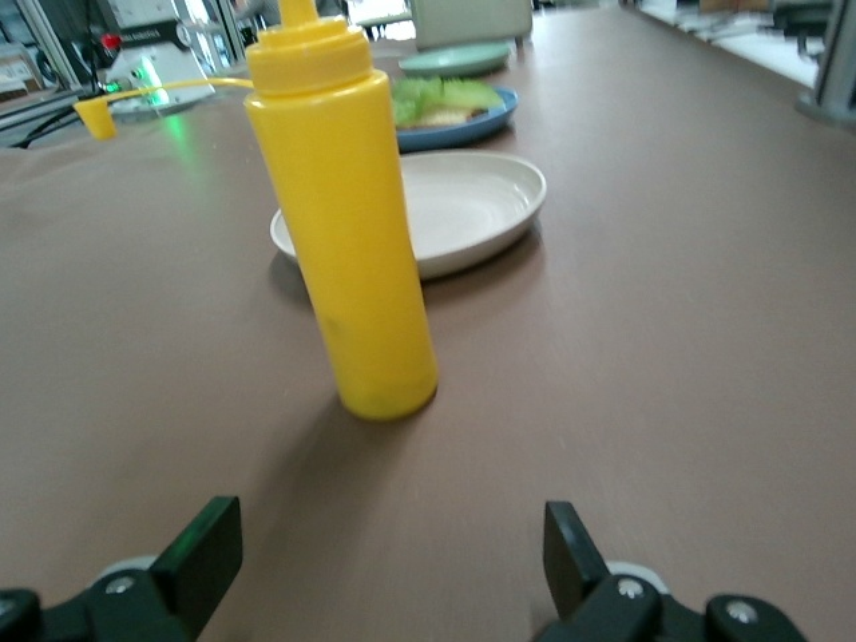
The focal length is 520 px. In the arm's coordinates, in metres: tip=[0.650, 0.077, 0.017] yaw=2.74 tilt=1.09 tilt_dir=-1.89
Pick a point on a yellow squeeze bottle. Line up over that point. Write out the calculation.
Yellow squeeze bottle: pixel (341, 213)
Spot straight below the gripper: (408, 545)
Gap right in the picture ≈ -0.006 m
Gap up in the picture ≈ 0.061 m
Picture right, in the arm's axes = (cos(yaw), sin(yaw)) = (cos(2.74), sin(2.74)) = (-0.920, 0.391)
Picture up, in the arm's axes = (-sin(yaw), cos(yaw)) = (-0.391, -0.920)
Move = gap right × picture right + gap up × picture up = -0.006 × (-0.920, 0.391) + 0.061 × (-0.391, -0.920) = (-0.018, -0.058) m
New position = tip + move = (0.650, 0.077) + (-0.018, -0.058) = (0.632, 0.019) m
Length of the move = √((-0.018)² + (-0.058)²) = 0.061 m
Lined up already (within 0.02 m)? 0.061 ≥ 0.02, so no
